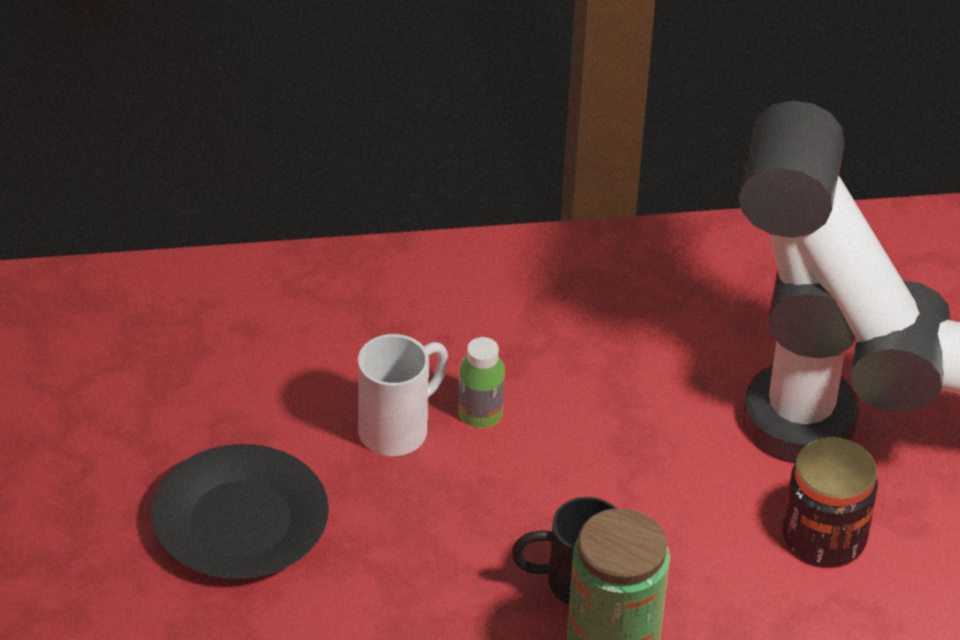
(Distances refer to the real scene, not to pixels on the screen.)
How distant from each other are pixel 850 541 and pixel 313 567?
51.3 centimetres

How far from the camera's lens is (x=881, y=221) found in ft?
10.633

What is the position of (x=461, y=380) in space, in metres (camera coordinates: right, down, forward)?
(-0.018, 0.060, 2.985)

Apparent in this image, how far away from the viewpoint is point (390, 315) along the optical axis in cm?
312.2

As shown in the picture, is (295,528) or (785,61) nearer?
(295,528)

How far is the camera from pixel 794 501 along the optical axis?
9.409 ft

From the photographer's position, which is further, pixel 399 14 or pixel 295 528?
pixel 399 14

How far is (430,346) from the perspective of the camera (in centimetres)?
296.9

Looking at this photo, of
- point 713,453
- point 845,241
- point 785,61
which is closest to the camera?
point 845,241

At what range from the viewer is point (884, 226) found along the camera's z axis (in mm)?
3236

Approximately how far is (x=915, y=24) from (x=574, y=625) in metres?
2.327

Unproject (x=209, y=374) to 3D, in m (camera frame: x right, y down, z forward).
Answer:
(-0.274, 0.055, 3.057)

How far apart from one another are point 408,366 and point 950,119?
195.9 cm

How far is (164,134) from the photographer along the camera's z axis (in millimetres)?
4656

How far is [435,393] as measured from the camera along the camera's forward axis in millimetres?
3048

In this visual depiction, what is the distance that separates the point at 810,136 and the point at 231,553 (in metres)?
0.679

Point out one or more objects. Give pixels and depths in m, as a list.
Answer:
- bottle [481,384]: 2.970 m
- plate [240,511]: 2.926 m

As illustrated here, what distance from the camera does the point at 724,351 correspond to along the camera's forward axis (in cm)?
310.0
